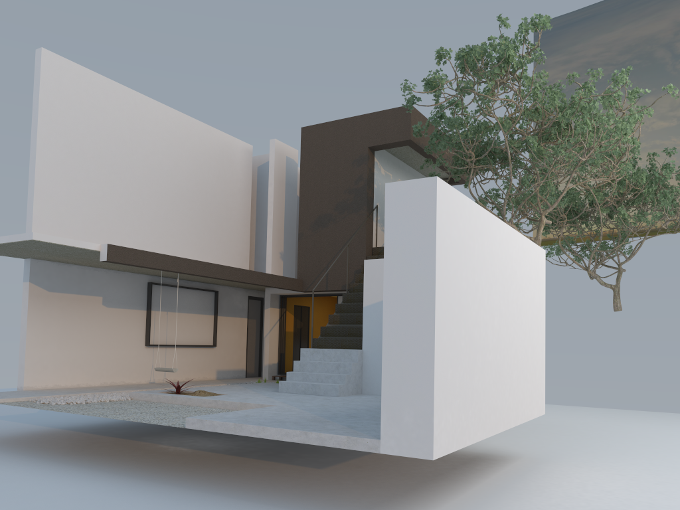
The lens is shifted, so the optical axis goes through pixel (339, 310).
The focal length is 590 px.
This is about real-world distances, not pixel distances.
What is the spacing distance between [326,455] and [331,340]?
257 centimetres

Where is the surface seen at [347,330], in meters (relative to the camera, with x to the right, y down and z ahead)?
(0.14, 0.36, 10.44)

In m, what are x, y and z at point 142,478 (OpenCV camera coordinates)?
(-2.24, 1.91, 6.65)

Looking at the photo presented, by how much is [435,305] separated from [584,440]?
6724 millimetres

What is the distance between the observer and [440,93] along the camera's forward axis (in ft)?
28.3

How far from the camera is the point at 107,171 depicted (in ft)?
36.2

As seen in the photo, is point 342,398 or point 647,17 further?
point 647,17

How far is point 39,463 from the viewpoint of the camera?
287 inches

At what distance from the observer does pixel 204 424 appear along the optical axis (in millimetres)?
6108

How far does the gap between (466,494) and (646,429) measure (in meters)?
7.27

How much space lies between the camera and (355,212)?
12.5m

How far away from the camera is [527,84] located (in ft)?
30.6

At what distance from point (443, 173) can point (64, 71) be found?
875cm

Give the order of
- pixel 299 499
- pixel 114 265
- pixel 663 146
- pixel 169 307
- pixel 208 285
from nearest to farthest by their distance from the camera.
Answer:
pixel 299 499
pixel 114 265
pixel 169 307
pixel 208 285
pixel 663 146

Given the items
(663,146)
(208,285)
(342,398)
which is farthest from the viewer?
(663,146)

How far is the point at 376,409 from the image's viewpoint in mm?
7455

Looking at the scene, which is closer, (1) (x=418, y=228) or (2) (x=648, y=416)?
(1) (x=418, y=228)

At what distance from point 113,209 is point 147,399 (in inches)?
165

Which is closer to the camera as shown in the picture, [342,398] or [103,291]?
[342,398]

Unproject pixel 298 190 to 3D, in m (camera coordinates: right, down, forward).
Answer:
(-1.16, -3.36, 16.40)

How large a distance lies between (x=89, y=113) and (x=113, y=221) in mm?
1985

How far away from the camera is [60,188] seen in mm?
10222

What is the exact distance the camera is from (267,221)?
14124 millimetres
